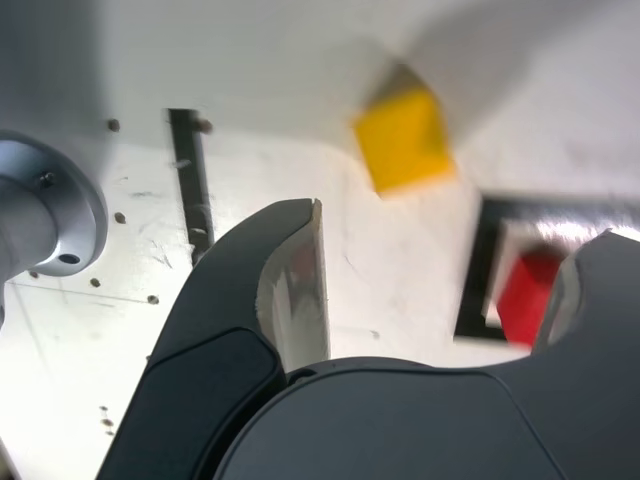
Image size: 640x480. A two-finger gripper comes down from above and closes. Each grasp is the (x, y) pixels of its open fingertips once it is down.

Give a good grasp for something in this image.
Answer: [[347, 154], [460, 114]]

